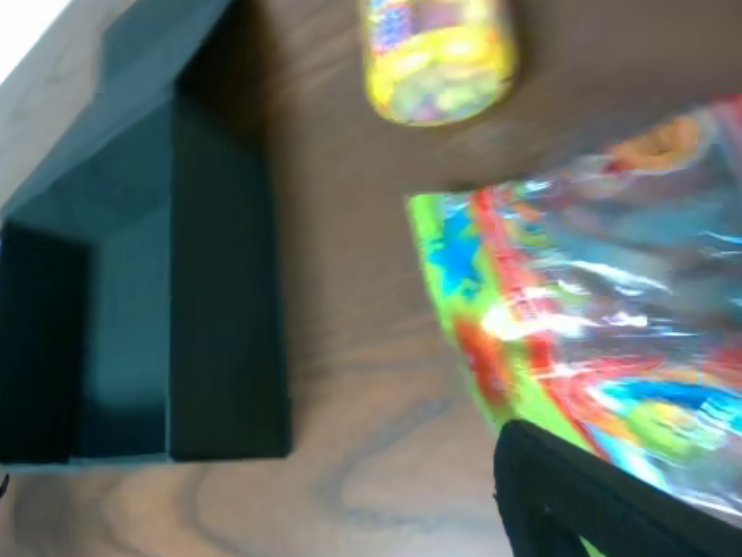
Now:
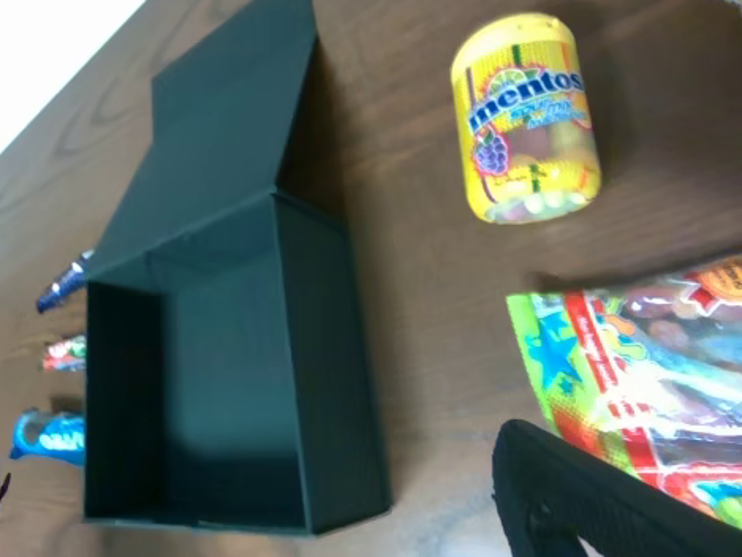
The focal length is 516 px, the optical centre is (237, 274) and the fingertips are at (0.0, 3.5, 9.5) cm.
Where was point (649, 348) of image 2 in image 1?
[555, 235]
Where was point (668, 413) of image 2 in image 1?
[572, 309]
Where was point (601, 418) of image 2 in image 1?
[504, 324]
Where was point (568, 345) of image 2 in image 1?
[473, 246]
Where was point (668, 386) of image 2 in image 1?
[573, 277]
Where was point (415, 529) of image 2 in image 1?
[314, 476]
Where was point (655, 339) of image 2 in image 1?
[563, 223]
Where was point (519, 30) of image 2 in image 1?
out of view
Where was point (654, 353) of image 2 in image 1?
[560, 240]
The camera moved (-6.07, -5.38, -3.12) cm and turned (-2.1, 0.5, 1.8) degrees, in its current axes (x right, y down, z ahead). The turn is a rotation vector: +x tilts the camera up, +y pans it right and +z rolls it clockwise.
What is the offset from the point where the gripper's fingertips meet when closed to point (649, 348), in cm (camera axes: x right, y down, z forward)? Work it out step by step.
In image 1: (555, 235)
Lens distortion: small
Corrected for the turn = (555, 235) rotated by (2.1, -0.5, -1.8) degrees = (548, 206)
Parallax in y = 206 - 348 = -142 px
Pixels from centre = 206 - 274 = -68 px
Depth = (focal length · move down - pixels from centre · move ahead) / parallax = (516 · (-5.38) - (-68) · (-3.12)) / (-142) = (-2776.08 - 212.16) / (-142) = -2988.24 / (-142) = 21.0 cm
Right of the camera ≈ 17.0 cm
Down from the camera ≈ 3.1 cm
Offset = (right, down, depth) - fingertips = (17.0, 3.1, 21.0) - (0.0, 3.5, 9.5) = (17.0, -0.4, 11.5) cm
Is that point where the fingertips would close? no
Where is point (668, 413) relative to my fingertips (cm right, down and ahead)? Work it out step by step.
In image 1: (572, 309)
Lens distortion: small
Corrected for the turn = (572, 309) rotated by (2.1, -0.5, -1.8) degrees = (566, 280)
Parallax in y = 280 - 413 = -133 px
Pixels from centre = 280 - 274 = 6 px
Depth = (focal length · move down - pixels from centre · move ahead) / parallax = (516 · (-5.38) - 6 · (-3.12)) / (-133) = (-2776.08 - (-18.72)) / (-133) = -2757.36 / (-133) = 20.7 cm
Right of the camera ≈ 17.6 cm
Down from the camera ≈ 5.7 cm
Offset = (right, down, depth) - fingertips = (17.6, 5.7, 20.7) - (0.0, 3.5, 9.5) = (17.6, 2.2, 11.2) cm
Is that point where the fingertips would close? no
